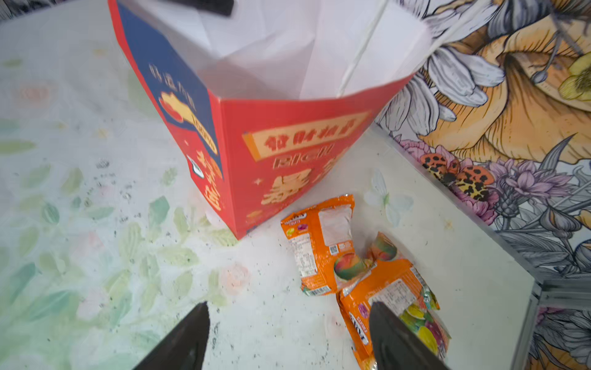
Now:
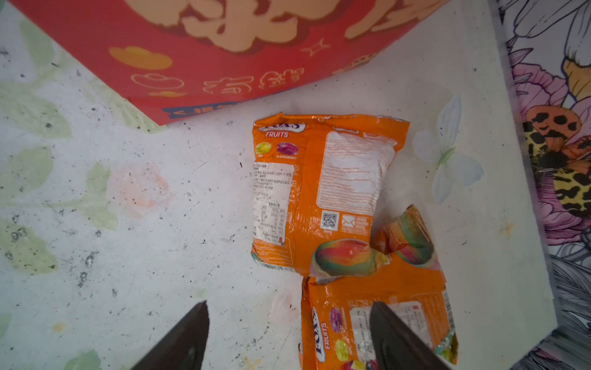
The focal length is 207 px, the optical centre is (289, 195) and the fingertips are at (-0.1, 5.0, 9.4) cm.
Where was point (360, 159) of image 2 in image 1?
[336, 218]
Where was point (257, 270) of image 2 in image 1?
[308, 304]
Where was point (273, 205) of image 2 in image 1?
[305, 255]
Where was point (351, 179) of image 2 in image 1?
[335, 228]
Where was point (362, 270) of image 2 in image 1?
[359, 268]
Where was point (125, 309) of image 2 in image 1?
[240, 357]
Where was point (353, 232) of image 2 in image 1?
[345, 250]
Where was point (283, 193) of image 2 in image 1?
[308, 247]
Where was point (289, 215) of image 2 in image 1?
[315, 256]
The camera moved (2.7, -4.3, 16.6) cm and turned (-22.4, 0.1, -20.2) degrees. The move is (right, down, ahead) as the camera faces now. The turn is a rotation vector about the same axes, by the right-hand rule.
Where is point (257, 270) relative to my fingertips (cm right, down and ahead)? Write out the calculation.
Same point in image 1: (308, 304)
Lens distortion: small, but non-square pixels can throw off triangulation
Depth by eye ≈ 21.0 cm
Right of the camera ≈ -3.2 cm
Down from the camera ≈ 7.1 cm
Offset = (right, down, depth) - fingertips = (-3.2, 7.1, 21.0) - (-0.1, 5.0, 9.4) = (-3.1, 2.1, 11.6) cm
Between the fingers? no
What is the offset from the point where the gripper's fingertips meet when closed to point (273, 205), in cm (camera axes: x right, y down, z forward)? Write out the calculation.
Same point in image 1: (305, 255)
Lens distortion: small, but non-square pixels can throw off triangulation
Depth by eye ≈ 15.6 cm
Right of the camera = (x - centre x) × depth / focal length = (273 - 289) × 15.6 / 207 = -1.2 cm
Down from the camera = (y - centre y) × depth / focal length = (205 - 195) × 15.6 / 207 = 0.8 cm
Offset = (right, down, depth) - fingertips = (-1.2, 0.8, 15.6) - (-0.1, 5.0, 9.4) = (-1.1, -4.2, 6.2) cm
Between the fingers? no
